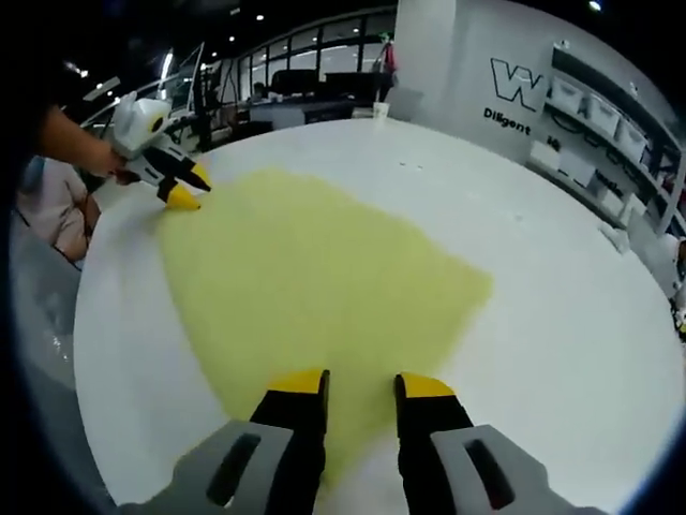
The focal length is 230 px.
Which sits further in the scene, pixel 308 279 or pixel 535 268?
pixel 535 268

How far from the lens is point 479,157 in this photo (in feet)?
1.849

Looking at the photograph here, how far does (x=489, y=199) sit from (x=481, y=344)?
291 millimetres

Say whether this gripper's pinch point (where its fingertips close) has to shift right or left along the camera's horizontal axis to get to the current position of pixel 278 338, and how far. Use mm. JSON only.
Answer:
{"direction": "left", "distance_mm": 63}

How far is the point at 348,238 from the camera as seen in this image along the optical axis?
0.707 feet

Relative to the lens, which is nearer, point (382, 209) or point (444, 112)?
point (382, 209)

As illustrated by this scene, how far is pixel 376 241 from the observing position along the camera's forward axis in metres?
0.214

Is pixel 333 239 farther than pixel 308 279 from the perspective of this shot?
Yes

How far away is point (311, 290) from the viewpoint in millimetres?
171

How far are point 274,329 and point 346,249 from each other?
96 millimetres

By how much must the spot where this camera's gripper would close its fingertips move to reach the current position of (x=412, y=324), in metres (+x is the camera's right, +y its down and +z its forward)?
(0.028, -0.016, 0.026)

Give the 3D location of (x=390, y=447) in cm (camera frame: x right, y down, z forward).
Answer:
(1.9, 9.9, 9.5)

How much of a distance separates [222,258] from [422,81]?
256.4 cm

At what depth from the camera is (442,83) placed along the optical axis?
5.169 feet

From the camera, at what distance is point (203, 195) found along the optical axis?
279 millimetres

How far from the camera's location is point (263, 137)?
0.543 meters

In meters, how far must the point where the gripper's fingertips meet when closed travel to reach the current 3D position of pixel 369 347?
0.014

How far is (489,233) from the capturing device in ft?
0.828

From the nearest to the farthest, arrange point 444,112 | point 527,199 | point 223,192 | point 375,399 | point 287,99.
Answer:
1. point 375,399
2. point 223,192
3. point 527,199
4. point 444,112
5. point 287,99

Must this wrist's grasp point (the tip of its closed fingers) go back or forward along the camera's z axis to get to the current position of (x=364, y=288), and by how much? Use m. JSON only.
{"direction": "forward", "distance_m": 0.047}

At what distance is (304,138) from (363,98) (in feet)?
7.471

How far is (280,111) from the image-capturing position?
1841mm

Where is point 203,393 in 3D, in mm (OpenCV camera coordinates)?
(-98, 80, 105)

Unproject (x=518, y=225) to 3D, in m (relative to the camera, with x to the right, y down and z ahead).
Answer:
(0.249, -0.065, 0.279)

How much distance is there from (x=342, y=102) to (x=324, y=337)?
2.453 meters

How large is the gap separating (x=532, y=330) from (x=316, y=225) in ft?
0.767

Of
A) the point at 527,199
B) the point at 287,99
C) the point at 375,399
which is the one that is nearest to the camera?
the point at 375,399
